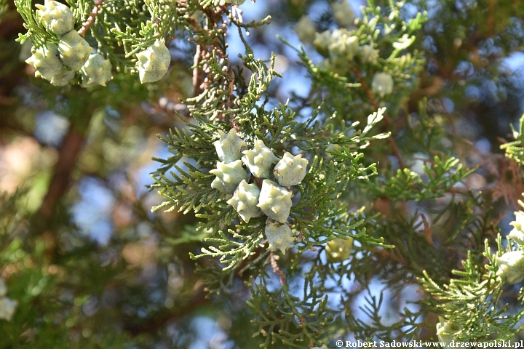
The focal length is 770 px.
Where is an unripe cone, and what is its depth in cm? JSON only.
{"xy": [153, 62], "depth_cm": 30.0}
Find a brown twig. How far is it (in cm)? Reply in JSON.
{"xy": [385, 116], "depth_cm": 39.3}
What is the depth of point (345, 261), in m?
0.371
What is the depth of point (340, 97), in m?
0.395
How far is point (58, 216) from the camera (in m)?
0.499
